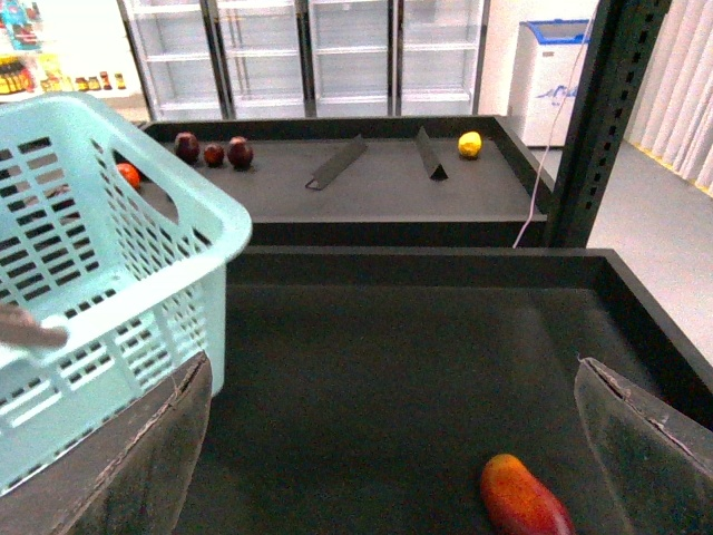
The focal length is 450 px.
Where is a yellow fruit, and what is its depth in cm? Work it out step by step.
Pixel: (469, 145)
Edges: (469, 132), (469, 159)
Size in pixels = 159 - 132 = 27 px
Actual size ≈ 8.2 cm
Depth = focal length * actual size / size in pixels = 450 * 8.2 / 27 = 136.7 cm
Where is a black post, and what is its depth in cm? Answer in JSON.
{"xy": [607, 110], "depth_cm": 65.1}
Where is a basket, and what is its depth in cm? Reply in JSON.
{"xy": [111, 279], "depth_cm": 51.5}
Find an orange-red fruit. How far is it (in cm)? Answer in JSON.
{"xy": [525, 497], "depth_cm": 43.4}
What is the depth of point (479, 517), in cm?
45.3
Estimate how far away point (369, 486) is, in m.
0.492
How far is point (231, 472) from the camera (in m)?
0.511
